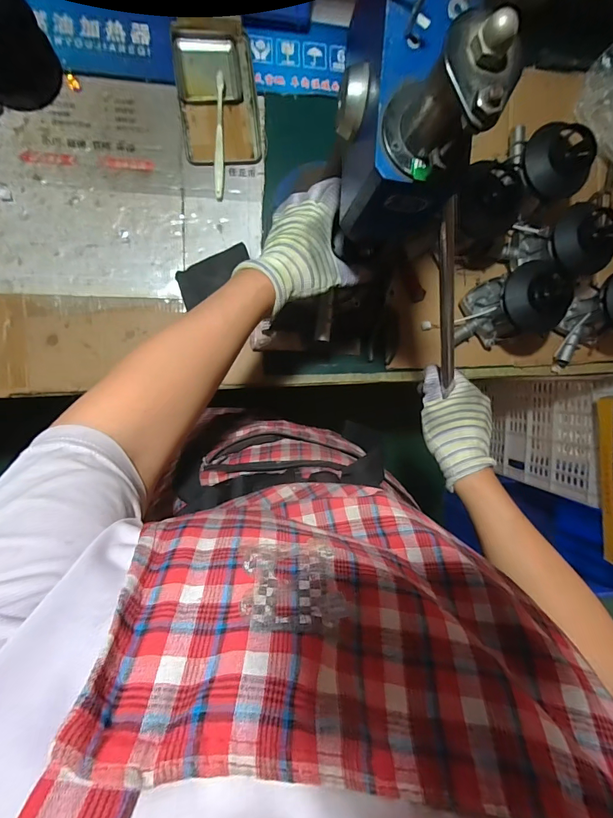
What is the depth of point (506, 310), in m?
0.55
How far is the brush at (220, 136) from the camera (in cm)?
57.0
